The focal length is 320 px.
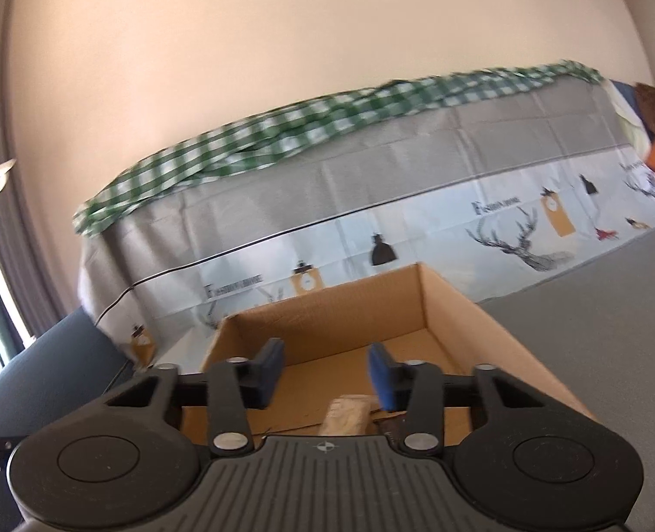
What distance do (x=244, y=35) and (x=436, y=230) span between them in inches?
29.07

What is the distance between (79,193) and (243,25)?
707 mm

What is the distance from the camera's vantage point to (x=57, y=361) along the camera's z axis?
0.394 meters

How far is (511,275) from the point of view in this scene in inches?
21.91

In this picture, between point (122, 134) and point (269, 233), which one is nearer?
point (269, 233)

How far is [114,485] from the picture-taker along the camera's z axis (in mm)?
36

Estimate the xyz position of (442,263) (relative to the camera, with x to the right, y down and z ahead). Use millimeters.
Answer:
(241, -6, 649)

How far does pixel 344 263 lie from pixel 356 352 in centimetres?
25.5

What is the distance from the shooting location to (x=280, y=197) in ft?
2.180

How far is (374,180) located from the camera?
0.671 meters

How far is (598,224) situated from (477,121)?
0.407 m

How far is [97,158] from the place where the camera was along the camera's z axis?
2.480ft

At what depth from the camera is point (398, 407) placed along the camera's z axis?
90 mm

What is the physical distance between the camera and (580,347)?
0.313 metres

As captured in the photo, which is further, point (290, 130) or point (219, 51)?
point (219, 51)

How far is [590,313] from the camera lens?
0.362 metres

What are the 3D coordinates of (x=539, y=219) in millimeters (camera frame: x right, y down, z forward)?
(496, -110, 633)

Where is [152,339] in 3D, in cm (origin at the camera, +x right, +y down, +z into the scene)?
(-39.0, 16.2, 62.9)

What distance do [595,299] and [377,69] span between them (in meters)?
0.736

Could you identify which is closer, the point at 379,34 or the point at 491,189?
the point at 491,189

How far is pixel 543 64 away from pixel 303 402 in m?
1.149
